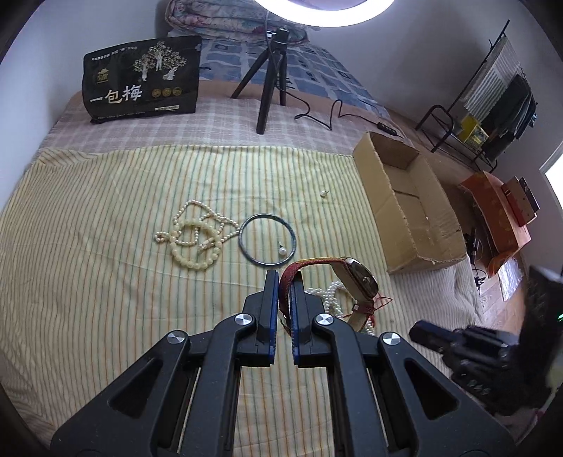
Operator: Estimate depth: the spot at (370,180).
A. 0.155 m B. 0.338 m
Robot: B. 0.338 m
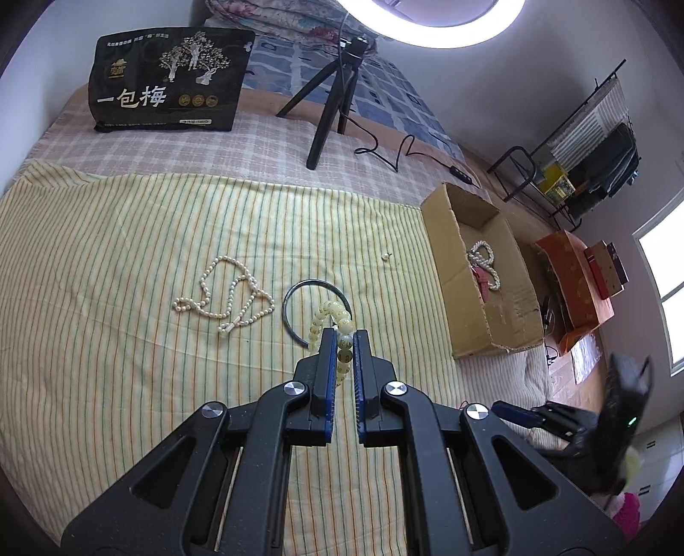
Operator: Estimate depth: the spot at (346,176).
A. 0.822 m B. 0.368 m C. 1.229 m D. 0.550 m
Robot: B. 0.368 m
